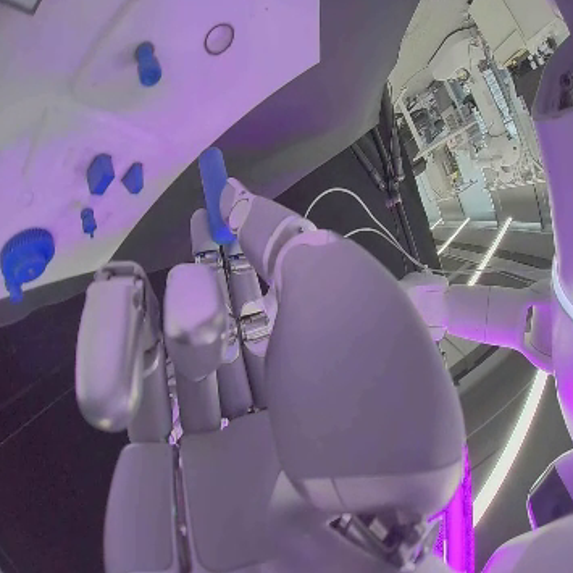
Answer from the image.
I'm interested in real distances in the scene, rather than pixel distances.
How long would a straight line from pixel (167,241) to pixel (250,138) be?
Answer:
0.261 metres.
Measure pixel (181,147) to pixel (418,165), straight line.
Answer:
3.704 metres.
Which one is less deep in the scene, pixel (417,152) or pixel (250,138)?
Answer:
Pixel (250,138).
